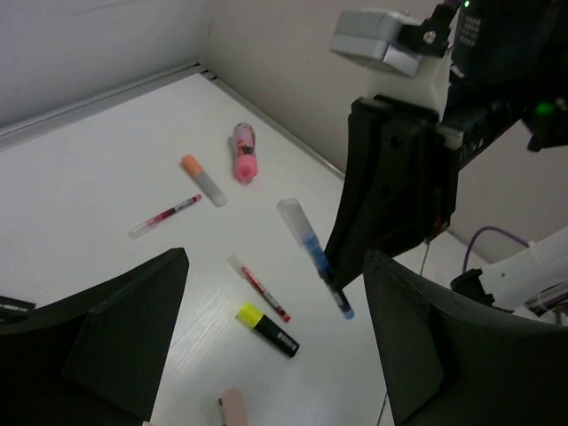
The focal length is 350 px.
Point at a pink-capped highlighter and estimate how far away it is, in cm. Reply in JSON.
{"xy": [244, 153], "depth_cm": 69.2}
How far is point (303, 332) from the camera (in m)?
0.553
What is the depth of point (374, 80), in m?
0.230
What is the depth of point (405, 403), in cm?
9.9
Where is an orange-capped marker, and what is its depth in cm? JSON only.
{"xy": [203, 179], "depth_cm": 63.9}
